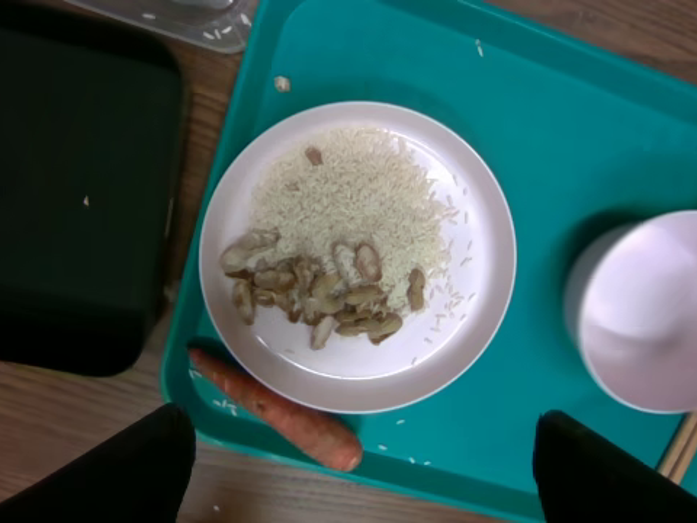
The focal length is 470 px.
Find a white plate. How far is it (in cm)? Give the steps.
Location: (356, 376)
Opposite edges: (201, 257), (514, 257)
Apparent span = 514 - 201 = 313 px
Real span ~ 18.6 cm
Distance = focal length * real span / apparent span = 470 * 18.6 / 313 = 27.9 cm
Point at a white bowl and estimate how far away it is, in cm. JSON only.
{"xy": [675, 270], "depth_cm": 30.0}
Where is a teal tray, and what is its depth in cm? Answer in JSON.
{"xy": [614, 146], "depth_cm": 29.6}
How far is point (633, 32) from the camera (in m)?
0.28
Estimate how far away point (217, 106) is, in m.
0.28
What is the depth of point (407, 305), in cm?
29.7
